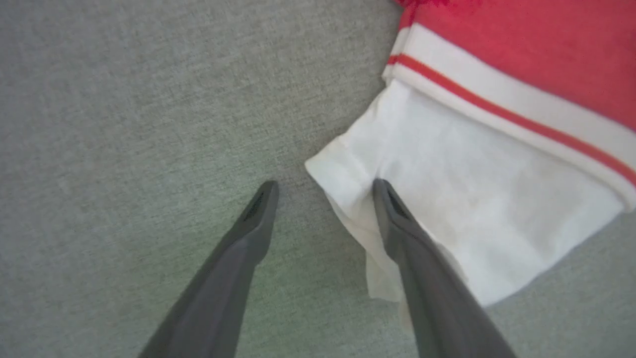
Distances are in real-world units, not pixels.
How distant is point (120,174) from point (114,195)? 10 mm
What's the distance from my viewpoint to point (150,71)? 88 mm
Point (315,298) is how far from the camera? 102 mm
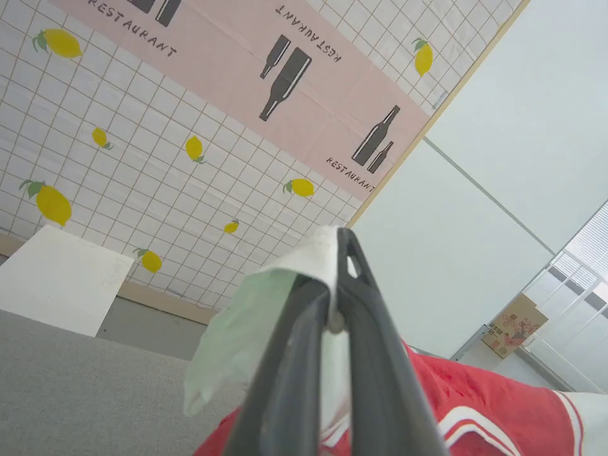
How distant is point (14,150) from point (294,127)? 643 mm
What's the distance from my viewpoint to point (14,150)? 706 mm
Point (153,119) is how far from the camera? 713 mm
